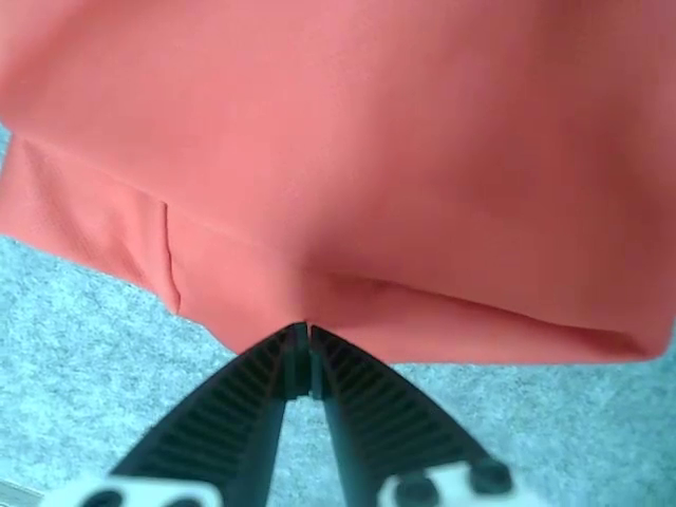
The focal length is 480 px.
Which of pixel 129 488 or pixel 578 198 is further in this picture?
pixel 578 198

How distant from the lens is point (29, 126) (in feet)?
0.442

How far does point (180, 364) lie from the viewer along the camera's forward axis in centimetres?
20.4

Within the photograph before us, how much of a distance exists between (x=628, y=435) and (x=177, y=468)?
0.208m

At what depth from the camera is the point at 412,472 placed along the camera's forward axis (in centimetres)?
7.9

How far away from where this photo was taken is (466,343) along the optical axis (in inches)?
5.37

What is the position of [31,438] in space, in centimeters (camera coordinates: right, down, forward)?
(-13.9, 8.4, 21.8)

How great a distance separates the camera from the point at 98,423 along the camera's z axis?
0.215 m

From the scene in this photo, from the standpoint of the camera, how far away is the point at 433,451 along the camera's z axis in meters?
0.084

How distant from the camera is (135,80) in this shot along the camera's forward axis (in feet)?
0.405

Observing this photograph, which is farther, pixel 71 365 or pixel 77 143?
pixel 71 365

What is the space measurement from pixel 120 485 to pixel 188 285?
0.091 m

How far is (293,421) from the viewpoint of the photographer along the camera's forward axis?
0.700 feet

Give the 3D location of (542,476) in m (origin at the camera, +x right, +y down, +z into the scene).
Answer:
(0.093, 0.101, 0.217)

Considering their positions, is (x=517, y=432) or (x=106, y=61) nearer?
(x=106, y=61)

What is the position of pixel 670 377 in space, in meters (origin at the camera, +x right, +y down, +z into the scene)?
(0.141, 0.052, 0.201)

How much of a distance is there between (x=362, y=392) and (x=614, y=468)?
180 millimetres

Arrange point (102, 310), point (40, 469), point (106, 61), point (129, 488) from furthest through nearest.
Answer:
point (40, 469) → point (102, 310) → point (106, 61) → point (129, 488)

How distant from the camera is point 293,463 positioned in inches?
8.71

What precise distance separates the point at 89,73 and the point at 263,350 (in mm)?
85

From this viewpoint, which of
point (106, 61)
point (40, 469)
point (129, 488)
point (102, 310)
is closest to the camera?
point (129, 488)

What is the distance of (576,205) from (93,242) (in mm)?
155

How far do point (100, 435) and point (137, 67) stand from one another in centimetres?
17.0
